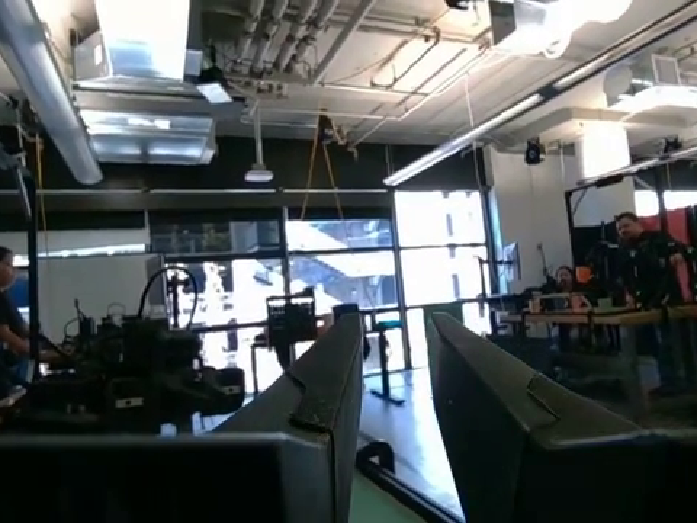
[request] From the camera, how far is point 355,55?
[reply] 3.48m
[request] I need to know which of point 546,135 and point 282,105 is farther from the camera.
[reply] Point 546,135
[request] Relative to the camera, is point 282,166 nearer than point 471,349?
[reply] No
[request] What's the camera's distance to point 192,60?
[reply] 3.14m
